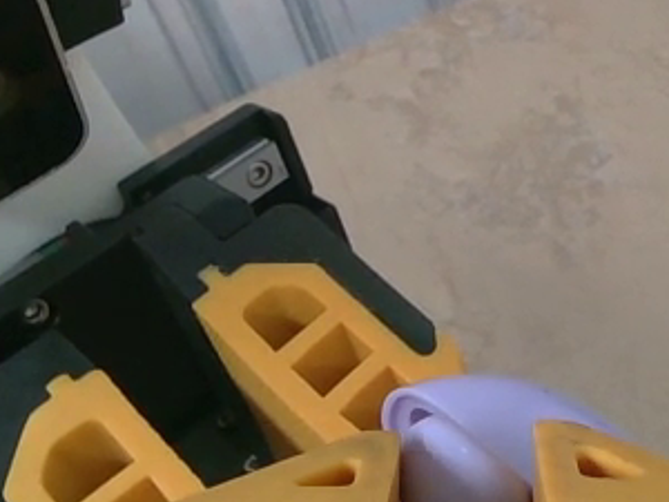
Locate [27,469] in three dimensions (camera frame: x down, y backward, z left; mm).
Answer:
(30, -132, 42)

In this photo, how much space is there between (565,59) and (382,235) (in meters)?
0.187

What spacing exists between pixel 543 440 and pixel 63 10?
0.097 m

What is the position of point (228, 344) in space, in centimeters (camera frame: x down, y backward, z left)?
(1.4, -14.1, 1.6)

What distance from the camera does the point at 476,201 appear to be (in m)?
0.524

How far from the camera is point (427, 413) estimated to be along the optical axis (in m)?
0.107

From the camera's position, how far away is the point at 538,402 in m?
0.106

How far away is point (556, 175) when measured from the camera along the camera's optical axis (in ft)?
1.695

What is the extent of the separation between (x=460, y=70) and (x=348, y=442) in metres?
0.551

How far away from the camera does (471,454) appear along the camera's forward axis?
91 mm

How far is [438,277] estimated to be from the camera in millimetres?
496

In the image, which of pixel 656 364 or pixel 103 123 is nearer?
pixel 103 123

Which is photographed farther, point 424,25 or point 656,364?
point 424,25

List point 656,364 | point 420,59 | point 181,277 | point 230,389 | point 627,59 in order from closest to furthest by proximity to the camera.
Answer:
point 181,277 → point 230,389 → point 656,364 → point 627,59 → point 420,59

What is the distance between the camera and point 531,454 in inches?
3.76

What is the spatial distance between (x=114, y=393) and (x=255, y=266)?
0.096ft

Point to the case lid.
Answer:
(525, 407)

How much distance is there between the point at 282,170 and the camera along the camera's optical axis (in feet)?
0.615
